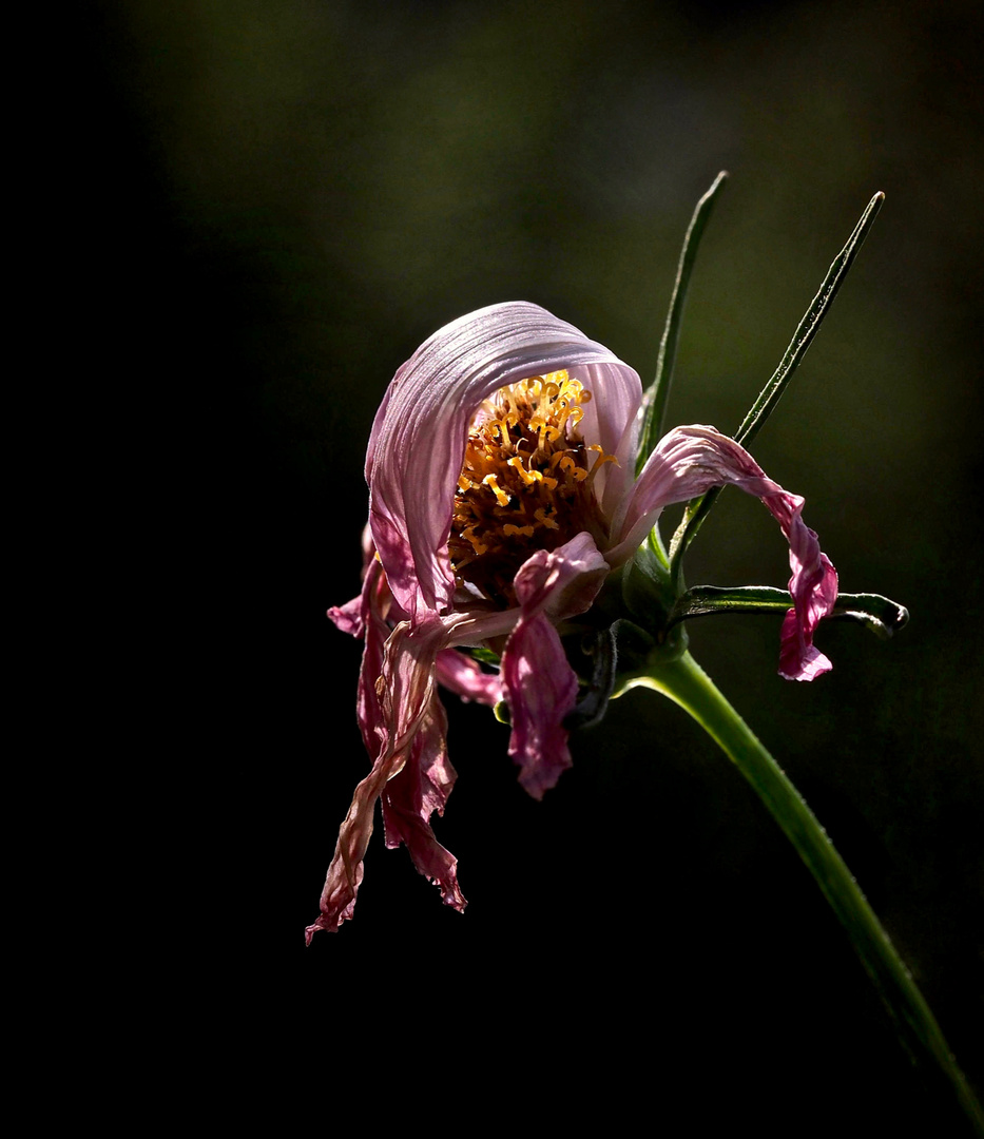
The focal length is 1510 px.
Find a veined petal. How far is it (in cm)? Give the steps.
Location: (388, 750)
Edges: (310, 941), (419, 626)
Apparent size = sqrt((419 - 310)^2 + (941 - 626)^2) = 333 px
True size: about 1.8 cm
Distance from the camera = focal length * true size / apparent size = 1510 * 1.8 / 333 = 8.2 cm
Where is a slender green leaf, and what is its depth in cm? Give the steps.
Location: (775, 380)
Edges: (673, 578), (882, 195)
Apparent size = sqrt((882 - 673)^2 + (578 - 195)^2) = 436 px
True size: about 2.3 cm
Distance from the camera = focal length * true size / apparent size = 1510 * 2.3 / 436 = 8.0 cm
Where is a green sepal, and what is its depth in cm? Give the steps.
Location: (672, 329)
Edges: (638, 473), (722, 170)
Apparent size = sqrt((722 - 638)^2 + (473 - 170)^2) = 314 px
True size: about 1.8 cm
Distance from the camera = focal length * true size / apparent size = 1510 * 1.8 / 314 = 8.7 cm
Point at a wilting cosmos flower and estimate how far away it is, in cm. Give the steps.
Location: (513, 558)
Edges: (308, 937), (613, 358)
Apparent size = sqrt((613 - 308)^2 + (937 - 358)^2) = 654 px
True size: about 3.6 cm
Distance from the camera = focal length * true size / apparent size = 1510 * 3.6 / 654 = 8.3 cm
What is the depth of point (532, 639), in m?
0.07
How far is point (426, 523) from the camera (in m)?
0.08
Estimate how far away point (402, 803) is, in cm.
8.3
